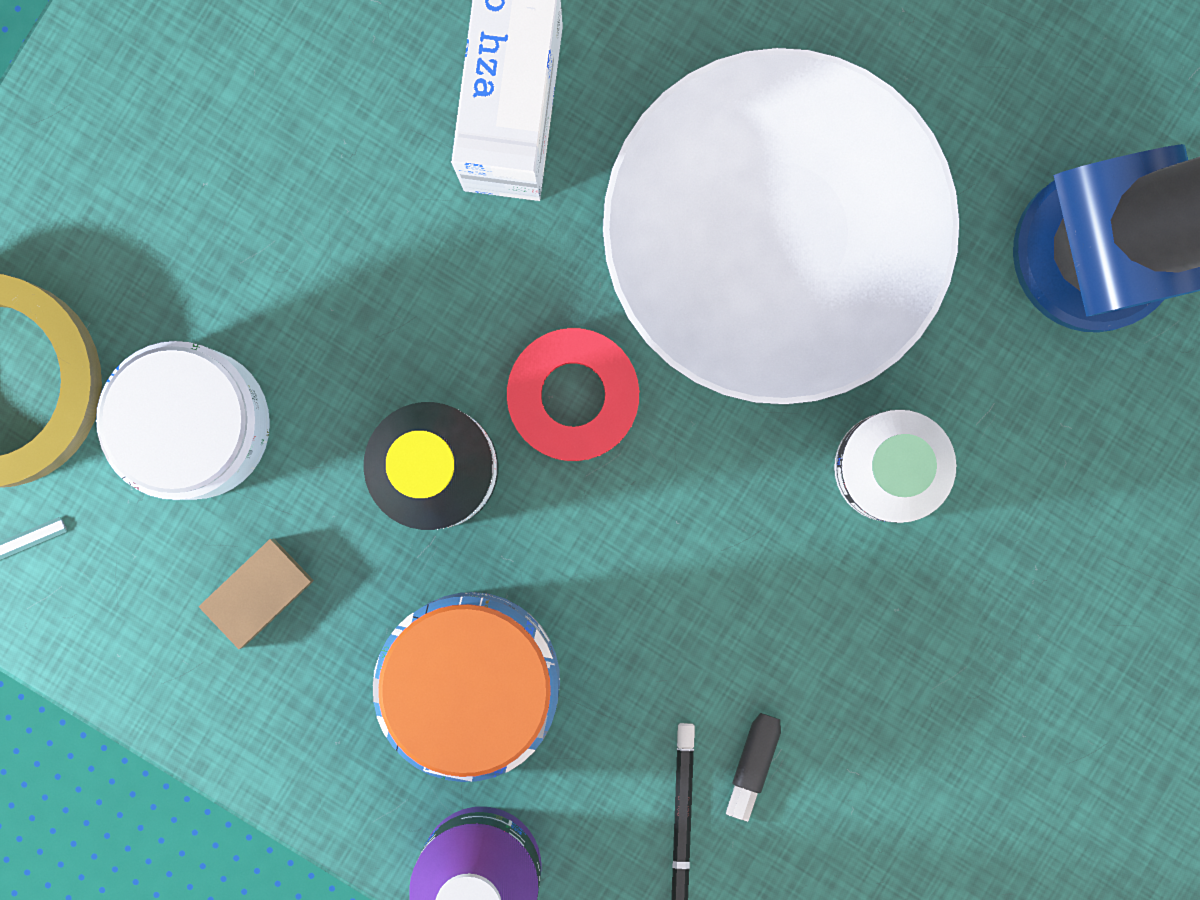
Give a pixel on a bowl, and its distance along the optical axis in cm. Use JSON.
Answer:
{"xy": [781, 226], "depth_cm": 216.2}

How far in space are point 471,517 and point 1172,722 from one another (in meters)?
0.364

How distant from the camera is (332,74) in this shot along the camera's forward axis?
216.6 centimetres

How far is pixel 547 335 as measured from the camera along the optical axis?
2146mm

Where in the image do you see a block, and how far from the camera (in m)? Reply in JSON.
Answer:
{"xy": [256, 593], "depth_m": 2.136}

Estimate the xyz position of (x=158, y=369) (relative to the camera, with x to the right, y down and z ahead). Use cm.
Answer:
(-20.8, -3.8, 204.7)

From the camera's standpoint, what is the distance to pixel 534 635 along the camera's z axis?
6.754 feet

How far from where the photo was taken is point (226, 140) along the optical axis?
2.166 meters

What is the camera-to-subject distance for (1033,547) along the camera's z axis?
2.164m

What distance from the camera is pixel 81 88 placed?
2166mm

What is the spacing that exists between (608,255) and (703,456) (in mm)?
121

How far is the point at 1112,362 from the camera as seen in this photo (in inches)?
85.23

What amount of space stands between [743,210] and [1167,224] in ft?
0.985

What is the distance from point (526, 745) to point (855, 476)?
204 mm

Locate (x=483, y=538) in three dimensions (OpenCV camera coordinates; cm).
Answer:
(-5.8, 4.4, 216.4)

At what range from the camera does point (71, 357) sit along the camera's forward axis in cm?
211.7

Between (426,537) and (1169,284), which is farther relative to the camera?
(426,537)

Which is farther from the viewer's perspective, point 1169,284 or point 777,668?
point 777,668
